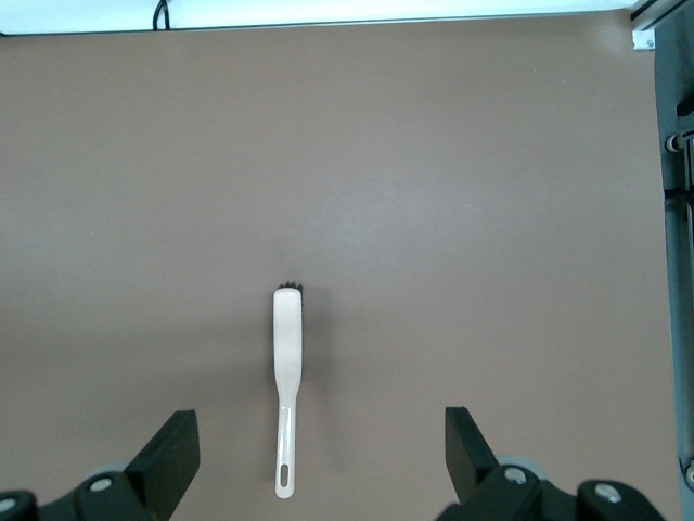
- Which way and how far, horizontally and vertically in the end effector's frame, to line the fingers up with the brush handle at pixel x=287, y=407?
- left 2.8 inches / down 7.5 inches
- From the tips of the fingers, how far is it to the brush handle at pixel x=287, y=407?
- 17.6 inches
